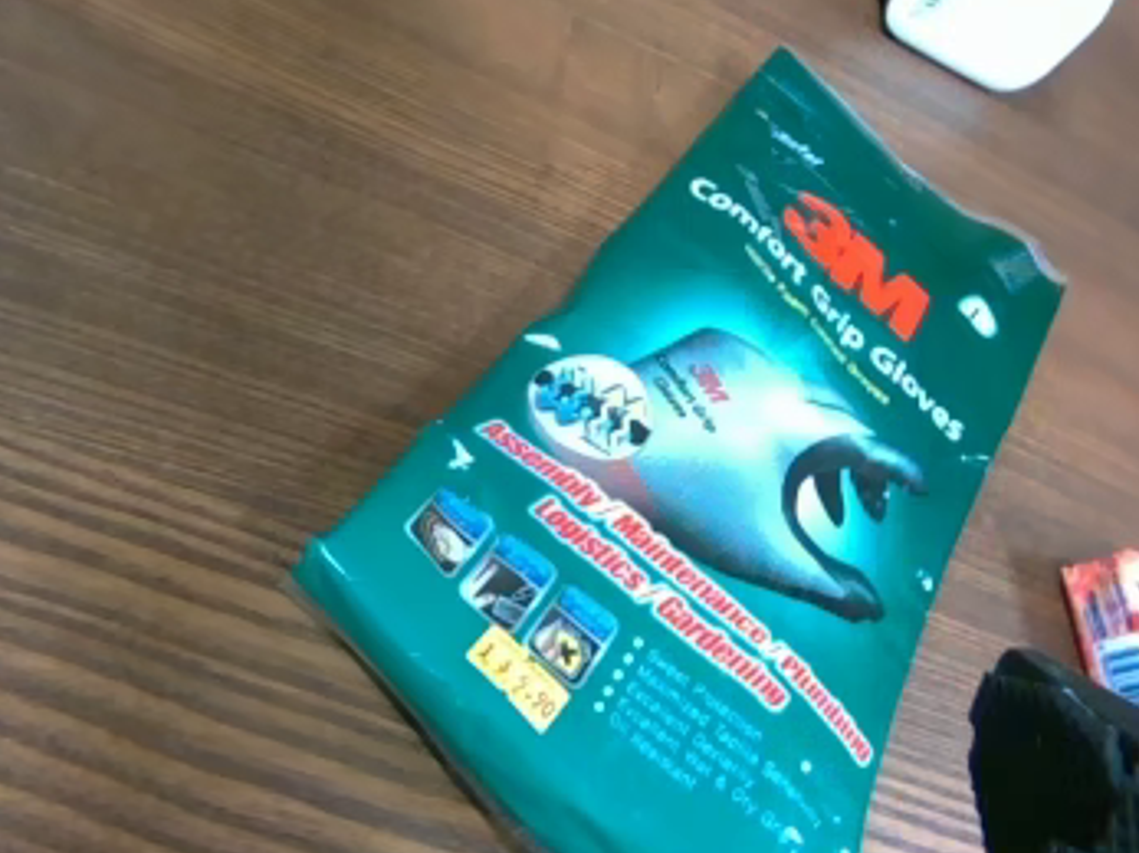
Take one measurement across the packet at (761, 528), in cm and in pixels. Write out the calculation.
Actual size ≈ 12.8 cm
Edge pixels: (541, 320), (908, 667)
Size in the image = √((908 − 541)² + (667 − 320)²) = 505 px
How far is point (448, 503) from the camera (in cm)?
23.1
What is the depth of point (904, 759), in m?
0.283
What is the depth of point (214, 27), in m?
0.306
